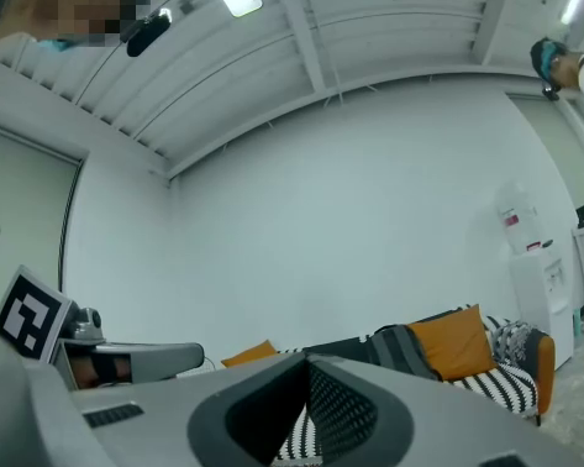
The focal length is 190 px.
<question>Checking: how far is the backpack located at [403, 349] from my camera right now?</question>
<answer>54.7 cm</answer>
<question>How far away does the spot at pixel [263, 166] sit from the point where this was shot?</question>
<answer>133.9 cm</answer>
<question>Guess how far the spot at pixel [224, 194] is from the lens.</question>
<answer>139.7 cm</answer>
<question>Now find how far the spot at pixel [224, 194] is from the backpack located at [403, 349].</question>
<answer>145.9 cm</answer>
